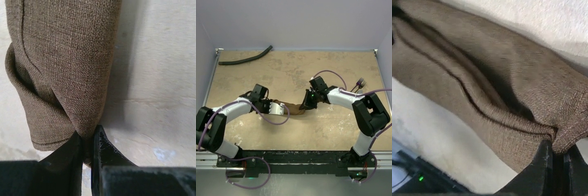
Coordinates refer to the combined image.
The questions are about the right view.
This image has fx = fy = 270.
Question: Depth reading at the napkin at pixel (499,88) in centimetres? Just the number.
Answer: 18.0

Question: Tell me which of the spot at pixel (554,140) and the spot at pixel (468,109) is more distant from the lens.
Answer: spot at pixel (468,109)

Question: Range to the spot at pixel (549,109) in centimetres? Just the number.
Answer: 13.3

Question: I want to know how far the spot at pixel (546,34) is from the camera. Answer in centimetres. Just the number.
Answer: 15.2

Question: Find which of the spot at pixel (495,32) and the spot at pixel (412,57) lies farther from the camera.
Answer: spot at pixel (412,57)

